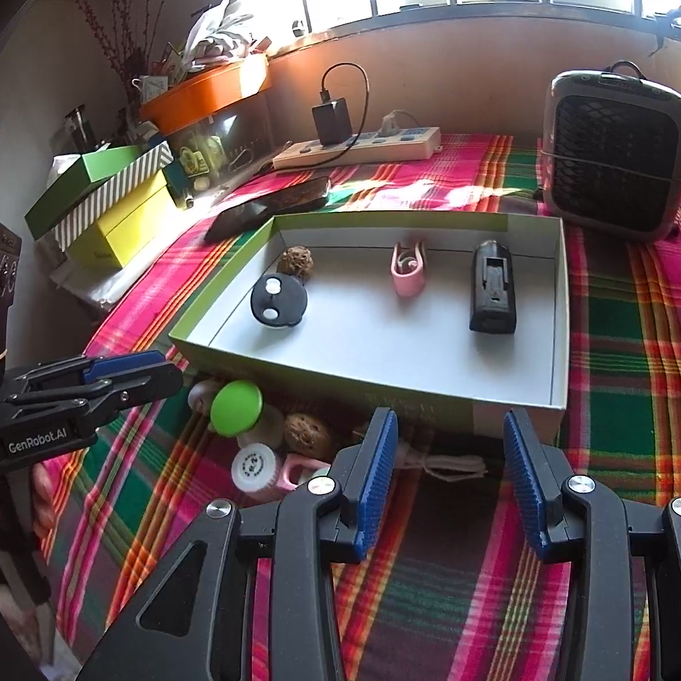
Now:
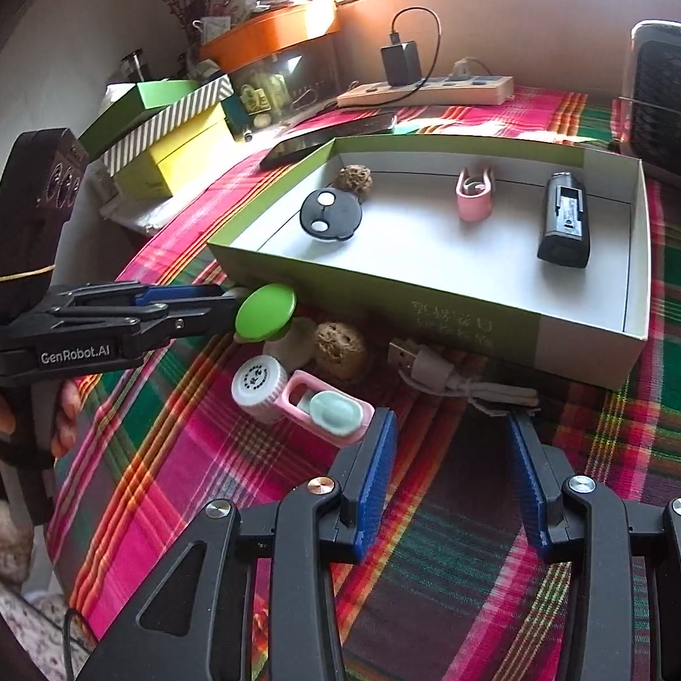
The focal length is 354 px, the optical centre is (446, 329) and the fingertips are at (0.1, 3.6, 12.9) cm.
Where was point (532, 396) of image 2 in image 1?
[479, 462]
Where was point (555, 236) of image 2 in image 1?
[483, 311]
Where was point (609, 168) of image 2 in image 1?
[531, 231]
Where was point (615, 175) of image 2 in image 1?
[538, 237]
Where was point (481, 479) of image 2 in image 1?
[446, 533]
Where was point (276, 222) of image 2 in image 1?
[228, 307]
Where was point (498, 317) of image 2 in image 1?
[437, 403]
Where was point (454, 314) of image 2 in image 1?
[400, 402]
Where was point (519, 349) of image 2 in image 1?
[459, 423]
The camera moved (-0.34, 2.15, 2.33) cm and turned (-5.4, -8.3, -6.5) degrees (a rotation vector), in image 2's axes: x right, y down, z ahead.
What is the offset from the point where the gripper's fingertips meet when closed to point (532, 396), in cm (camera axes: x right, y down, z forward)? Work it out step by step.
In image 1: (479, 462)
Lens distortion: too large to triangulate
Depth by eye ≈ 12.2 cm
Right of the camera = (x - centre x) · depth / focal length = (532 - 446) · 12.2 / 354 = 3.0 cm
Down from the camera = (y - centre y) · depth / focal length = (396 - 329) · 12.2 / 354 = 2.3 cm
Offset = (right, down, depth) - fingertips = (3.0, 2.3, 12.2) - (0.1, 3.6, 12.9) = (2.9, -1.3, -0.7) cm
Between the fingers? maybe
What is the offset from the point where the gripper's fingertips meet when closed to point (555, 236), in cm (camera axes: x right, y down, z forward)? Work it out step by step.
In image 1: (483, 311)
Lens distortion: too large to triangulate
Depth by eye ≈ 16.2 cm
Right of the camera ≈ 5.3 cm
Down from the camera ≈ -4.5 cm
Offset = (right, down, depth) - fingertips = (5.3, -4.5, 16.2) - (0.1, 3.6, 12.9) = (5.2, -8.1, 3.3) cm
Between the fingers? no
